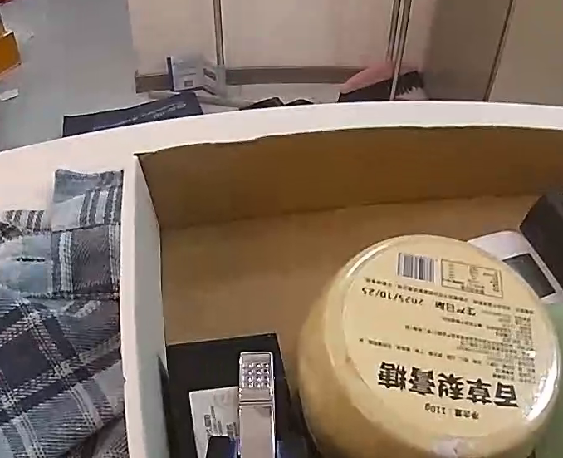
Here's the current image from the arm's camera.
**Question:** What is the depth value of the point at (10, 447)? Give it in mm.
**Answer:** I'd estimate 133 mm.

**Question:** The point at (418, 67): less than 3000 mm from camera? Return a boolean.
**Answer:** true

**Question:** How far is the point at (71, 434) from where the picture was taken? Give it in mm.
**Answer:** Depth: 139 mm.

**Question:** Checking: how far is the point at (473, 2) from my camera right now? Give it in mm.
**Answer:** That's 1200 mm.

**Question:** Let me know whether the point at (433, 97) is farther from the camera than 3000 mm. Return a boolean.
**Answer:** false

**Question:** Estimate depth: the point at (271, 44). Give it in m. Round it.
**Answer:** 1.54 m.

